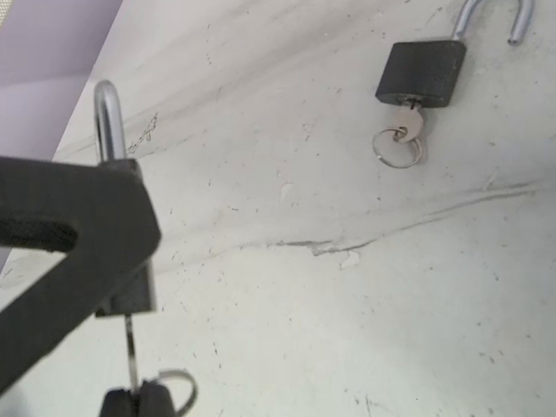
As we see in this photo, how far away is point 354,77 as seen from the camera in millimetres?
282

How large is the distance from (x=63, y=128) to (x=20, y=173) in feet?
1.762

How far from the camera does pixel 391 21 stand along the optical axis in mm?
278

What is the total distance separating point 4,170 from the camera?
0.243ft

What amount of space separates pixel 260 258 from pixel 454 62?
13.2 centimetres

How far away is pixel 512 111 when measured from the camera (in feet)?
0.752

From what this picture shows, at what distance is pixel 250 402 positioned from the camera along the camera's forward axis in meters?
0.258

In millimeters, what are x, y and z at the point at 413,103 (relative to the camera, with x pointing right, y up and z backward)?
(61, 48, -249)

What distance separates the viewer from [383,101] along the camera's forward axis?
26.1cm

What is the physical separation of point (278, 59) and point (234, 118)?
4.7 centimetres

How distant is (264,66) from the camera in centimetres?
33.0

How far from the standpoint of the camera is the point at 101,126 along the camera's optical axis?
98mm

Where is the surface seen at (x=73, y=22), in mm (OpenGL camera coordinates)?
(-251, 219, -531)

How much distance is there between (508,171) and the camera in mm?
223

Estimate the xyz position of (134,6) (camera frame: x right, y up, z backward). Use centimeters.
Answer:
(-15.8, 21.5, -49.7)

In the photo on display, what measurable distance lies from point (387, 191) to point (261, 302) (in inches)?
3.31

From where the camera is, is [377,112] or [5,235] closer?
[5,235]

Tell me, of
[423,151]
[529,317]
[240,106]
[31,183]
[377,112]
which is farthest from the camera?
[240,106]

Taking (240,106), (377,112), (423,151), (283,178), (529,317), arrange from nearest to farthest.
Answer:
(529,317)
(423,151)
(377,112)
(283,178)
(240,106)

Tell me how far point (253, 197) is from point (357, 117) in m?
0.073

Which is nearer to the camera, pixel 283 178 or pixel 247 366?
pixel 247 366

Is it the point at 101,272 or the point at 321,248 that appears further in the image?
the point at 321,248

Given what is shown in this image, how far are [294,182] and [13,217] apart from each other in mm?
217
